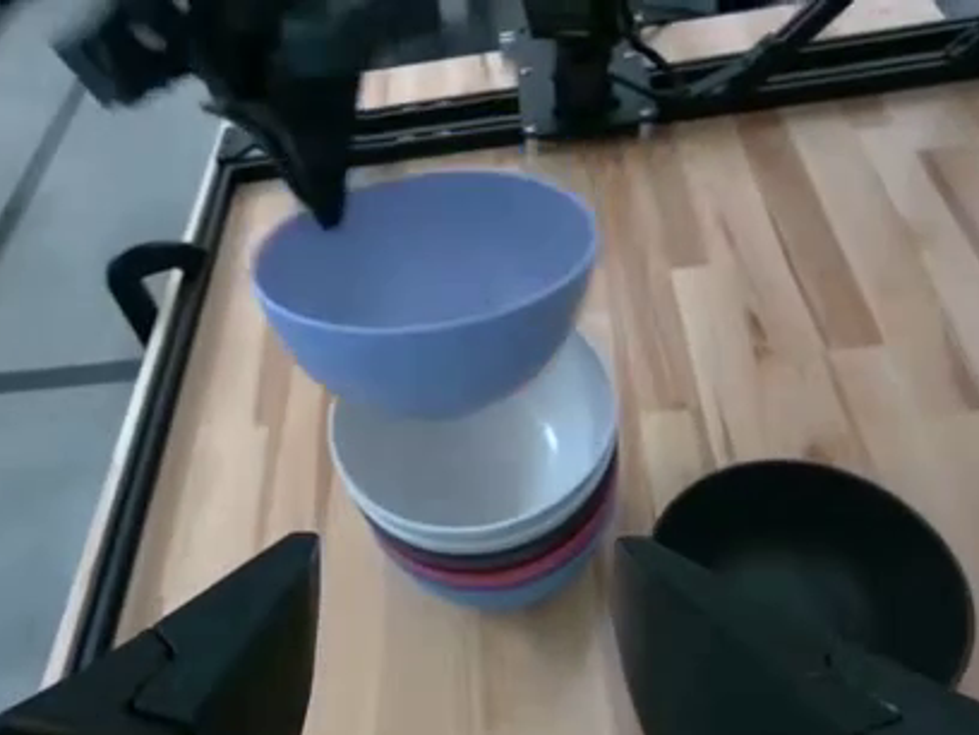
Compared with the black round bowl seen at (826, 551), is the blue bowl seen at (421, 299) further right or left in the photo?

left

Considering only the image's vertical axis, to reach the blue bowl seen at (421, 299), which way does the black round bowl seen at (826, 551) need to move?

up

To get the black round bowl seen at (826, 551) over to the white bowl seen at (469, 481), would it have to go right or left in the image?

left

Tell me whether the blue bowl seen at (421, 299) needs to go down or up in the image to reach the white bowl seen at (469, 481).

down

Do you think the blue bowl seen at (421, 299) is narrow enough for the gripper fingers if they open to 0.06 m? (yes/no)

no

